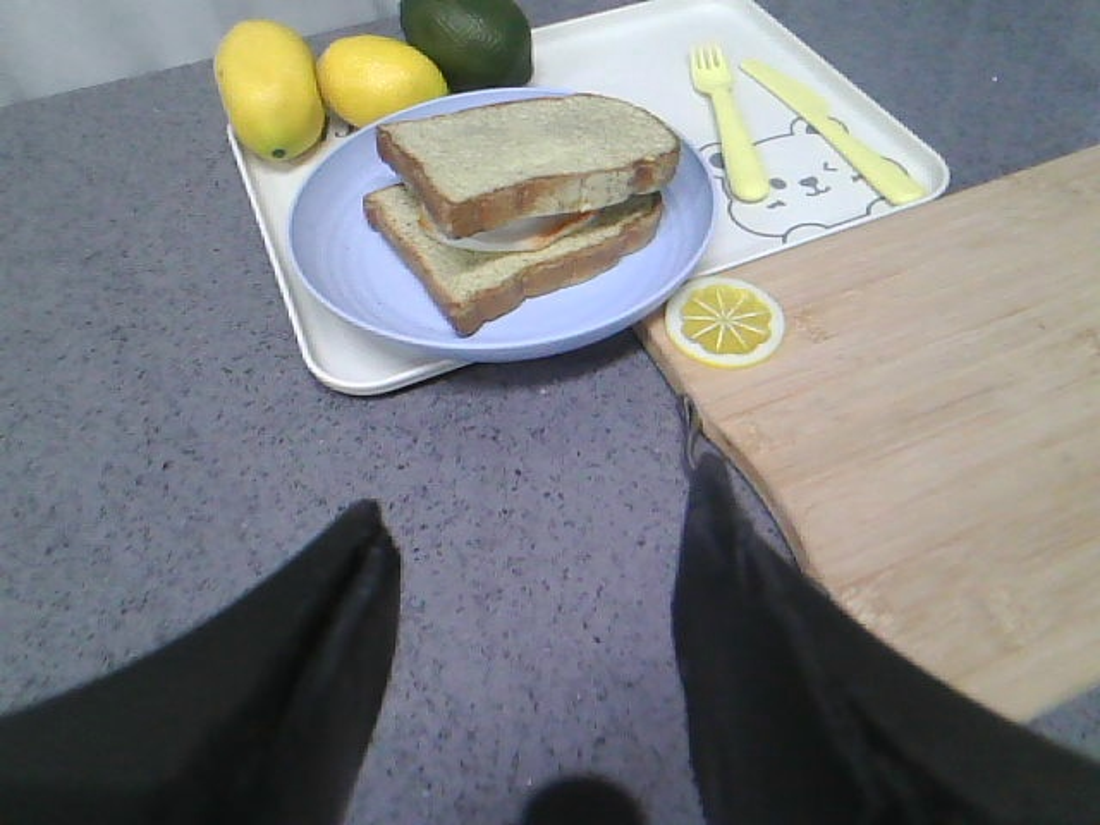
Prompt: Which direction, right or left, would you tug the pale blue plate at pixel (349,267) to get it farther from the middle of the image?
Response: left

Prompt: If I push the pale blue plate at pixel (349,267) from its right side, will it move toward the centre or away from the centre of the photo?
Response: away from the centre

